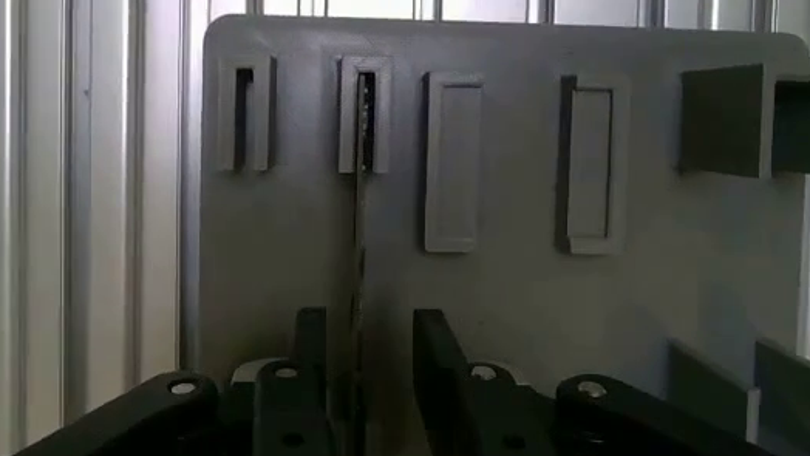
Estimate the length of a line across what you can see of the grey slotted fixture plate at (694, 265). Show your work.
True span ≈ 20.7 cm
Edges: (201, 232), (800, 252)
Apparent span = sqrt((800 - 201)^2 + (252 - 232)^2) = 599 px
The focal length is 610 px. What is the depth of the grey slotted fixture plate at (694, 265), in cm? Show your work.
Distance from the camera = focal length * true span / apparent span = 610 * 20.7 / 599 = 21.1 cm
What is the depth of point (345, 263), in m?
0.20
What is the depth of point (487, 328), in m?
0.20
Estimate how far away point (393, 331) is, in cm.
20.5
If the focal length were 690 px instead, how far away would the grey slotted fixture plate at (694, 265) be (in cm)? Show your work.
Distance from the camera = focal length * true span / apparent span = 690 * 20.7 / 599 = 23.8 cm
